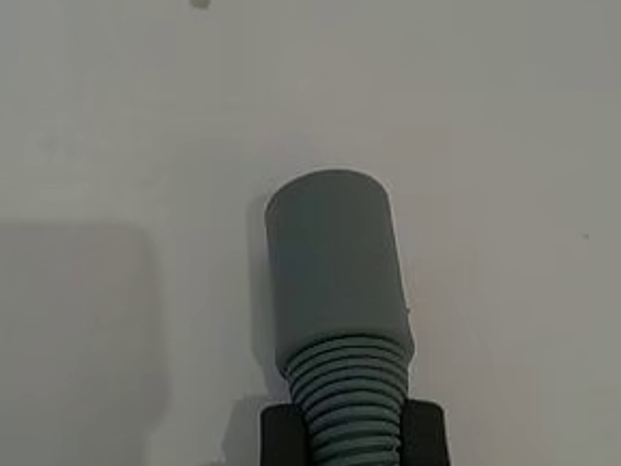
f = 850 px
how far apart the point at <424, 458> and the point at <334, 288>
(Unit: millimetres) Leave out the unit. 39
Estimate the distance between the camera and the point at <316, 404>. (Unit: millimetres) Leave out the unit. 162
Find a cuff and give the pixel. <338, 258>
